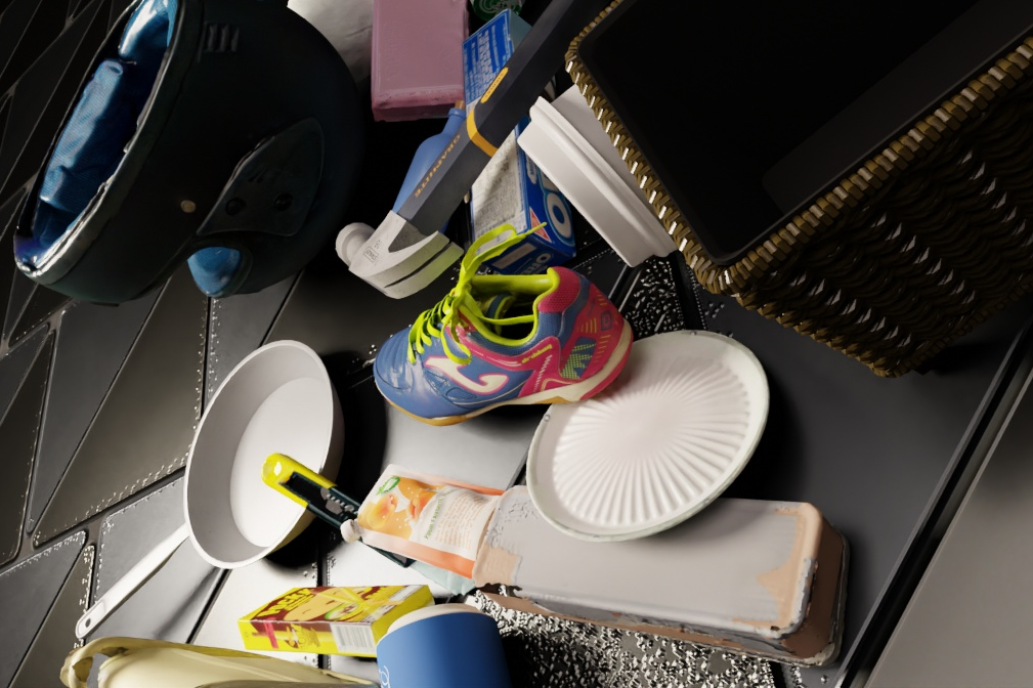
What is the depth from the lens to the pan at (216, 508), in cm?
83.7
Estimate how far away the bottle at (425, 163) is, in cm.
79.6
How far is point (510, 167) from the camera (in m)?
0.708
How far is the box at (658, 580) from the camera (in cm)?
53.5
